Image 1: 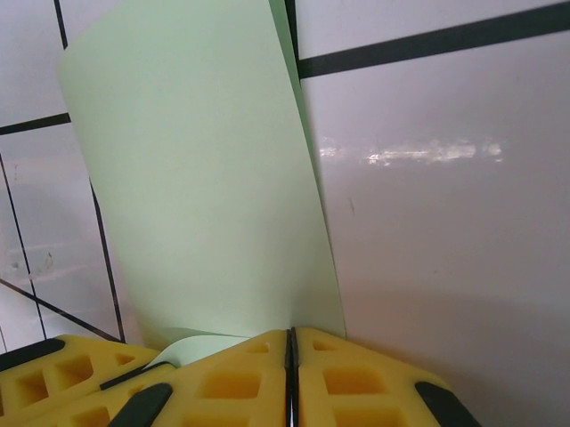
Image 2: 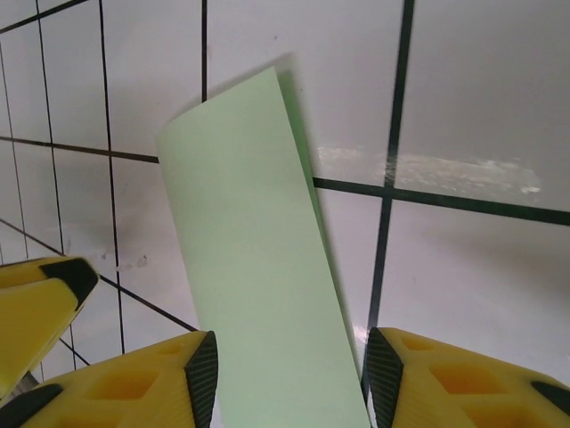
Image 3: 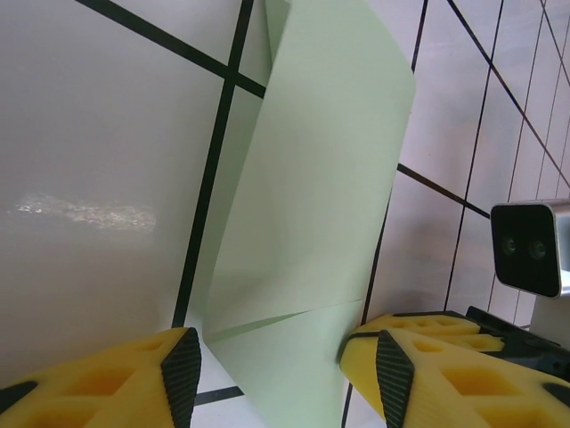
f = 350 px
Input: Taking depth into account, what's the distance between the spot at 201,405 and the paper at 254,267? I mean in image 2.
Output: 9.3 cm
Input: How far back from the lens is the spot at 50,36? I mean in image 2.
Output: 27.0 cm
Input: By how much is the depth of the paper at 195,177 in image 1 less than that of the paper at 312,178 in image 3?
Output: 2.9 cm
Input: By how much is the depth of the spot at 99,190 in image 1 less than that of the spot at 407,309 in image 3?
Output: 6.3 cm
